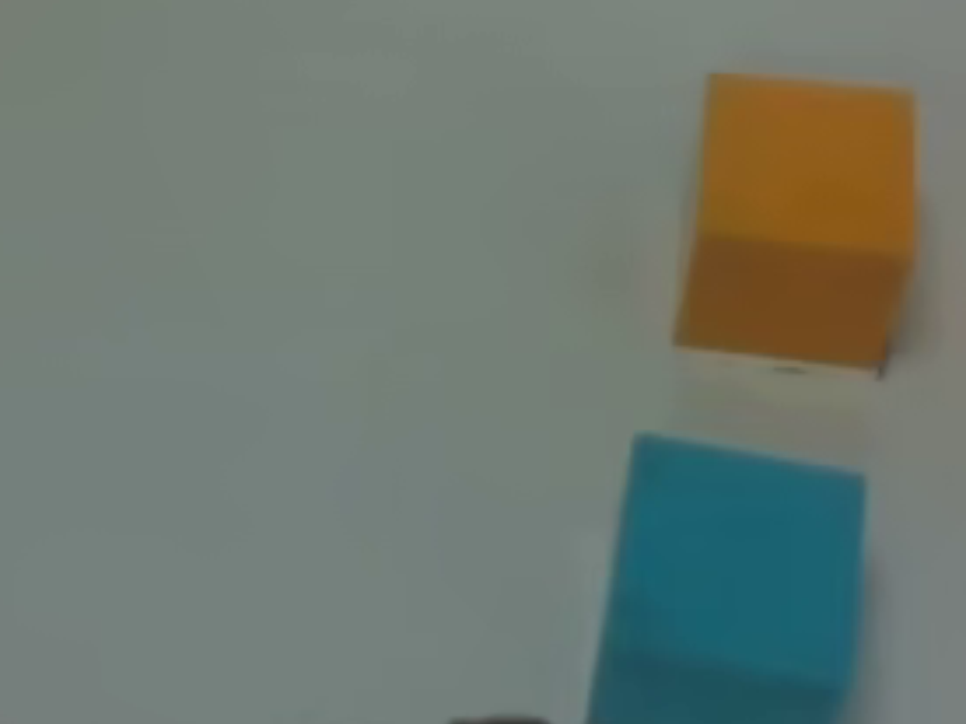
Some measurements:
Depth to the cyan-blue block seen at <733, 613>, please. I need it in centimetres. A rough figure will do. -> It's about 35 cm away.
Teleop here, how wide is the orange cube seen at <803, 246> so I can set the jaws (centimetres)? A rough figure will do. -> It's about 4 cm across.
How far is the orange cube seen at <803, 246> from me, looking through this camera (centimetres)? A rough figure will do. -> About 39 cm.
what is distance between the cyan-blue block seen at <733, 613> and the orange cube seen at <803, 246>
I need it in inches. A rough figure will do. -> It's about 3 in.
